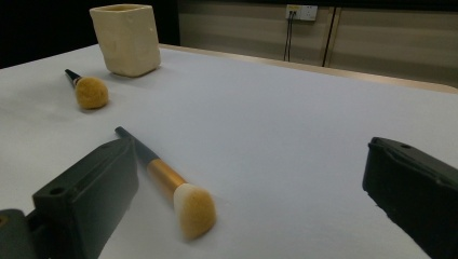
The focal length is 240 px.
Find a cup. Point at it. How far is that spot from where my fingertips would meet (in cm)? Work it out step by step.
Where the fingertips would meet: pixel (246, 147), depth ≈ 11.2 cm
Cup: pixel (126, 37), depth ≈ 37.2 cm
Ahead = object depth − fingertip depth = 37.2 − 11.2 = 26.0 cm
Right of the fingertips ≈ -17.0 cm
Down from the fingertips ≈ -15.6 cm
Straight-line distance = √(ahead² + right² + down²) = √(26.0² + (-17.0)² + (-15.6)²) = 34.8 cm
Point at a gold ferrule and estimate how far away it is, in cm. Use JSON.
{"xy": [173, 189], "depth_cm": 17.8}
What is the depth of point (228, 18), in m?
1.522
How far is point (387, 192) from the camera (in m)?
0.073
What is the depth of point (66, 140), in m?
0.261
